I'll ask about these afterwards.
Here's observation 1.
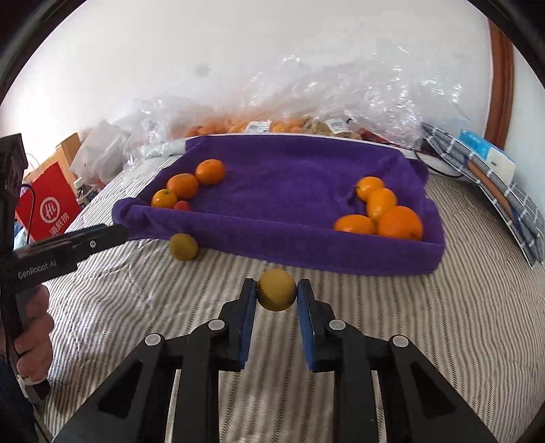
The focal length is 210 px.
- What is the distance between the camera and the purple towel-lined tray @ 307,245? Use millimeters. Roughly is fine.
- 159 millimetres.
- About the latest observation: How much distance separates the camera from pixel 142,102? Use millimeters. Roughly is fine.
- 276 millimetres.
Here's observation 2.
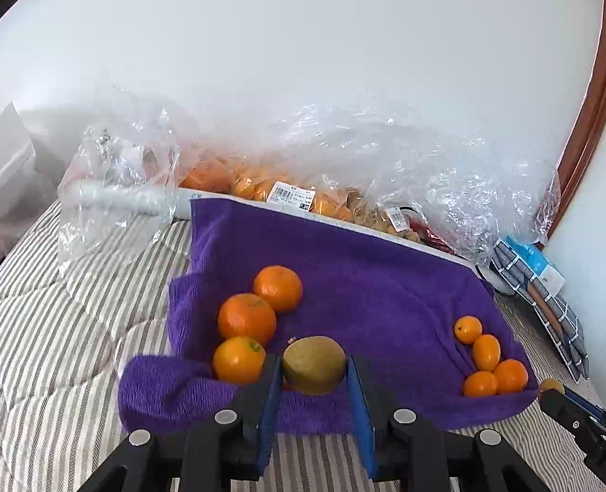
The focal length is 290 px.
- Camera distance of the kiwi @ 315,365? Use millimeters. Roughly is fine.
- 106 millimetres.
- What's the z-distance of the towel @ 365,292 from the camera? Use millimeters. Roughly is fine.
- 284 millimetres.
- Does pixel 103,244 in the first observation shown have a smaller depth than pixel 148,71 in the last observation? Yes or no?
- Yes.
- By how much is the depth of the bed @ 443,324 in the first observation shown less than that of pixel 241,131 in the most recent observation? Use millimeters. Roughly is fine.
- 278 millimetres.
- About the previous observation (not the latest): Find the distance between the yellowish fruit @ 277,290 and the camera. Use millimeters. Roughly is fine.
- 116 millimetres.
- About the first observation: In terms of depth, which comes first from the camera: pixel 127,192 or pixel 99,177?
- Pixel 127,192.
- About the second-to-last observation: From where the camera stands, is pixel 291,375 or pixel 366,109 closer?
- Pixel 291,375.
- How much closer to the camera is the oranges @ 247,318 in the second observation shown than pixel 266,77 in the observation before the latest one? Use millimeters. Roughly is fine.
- 189 millimetres.
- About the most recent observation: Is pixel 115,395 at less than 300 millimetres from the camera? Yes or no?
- Yes.
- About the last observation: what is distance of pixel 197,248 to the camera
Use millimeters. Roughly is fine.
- 239 millimetres.
